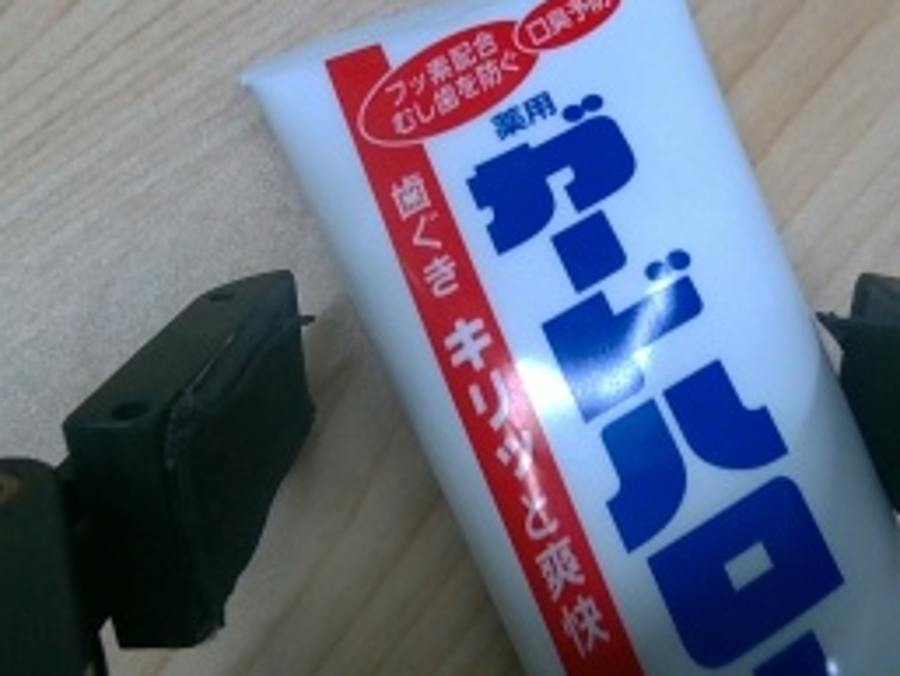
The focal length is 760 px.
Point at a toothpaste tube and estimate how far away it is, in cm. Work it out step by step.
Pixel: (502, 127)
Edge pixels: (438, 478), (812, 329)
Span in pixels = sqrt((812 - 438)**2 + (478 - 329)**2) = 403 px
True span ~ 4.4 cm
Distance from the camera = focal length * true span / span in pixels = 760 * 4.4 / 403 = 8.3 cm
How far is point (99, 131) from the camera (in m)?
0.107
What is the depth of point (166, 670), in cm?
9.8
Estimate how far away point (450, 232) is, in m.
0.087
